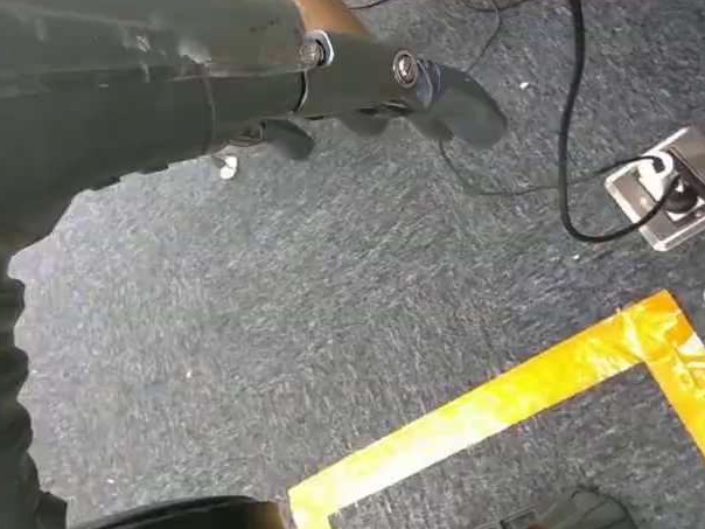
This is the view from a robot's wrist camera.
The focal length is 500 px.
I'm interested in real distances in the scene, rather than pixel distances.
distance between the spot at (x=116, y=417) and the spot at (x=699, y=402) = 111.3 cm
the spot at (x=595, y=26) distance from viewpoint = 69.5 cm
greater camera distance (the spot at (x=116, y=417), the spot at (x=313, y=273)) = the spot at (x=116, y=417)
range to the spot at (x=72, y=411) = 124.5 cm
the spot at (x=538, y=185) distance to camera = 68.3 cm
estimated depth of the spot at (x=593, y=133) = 65.5 cm
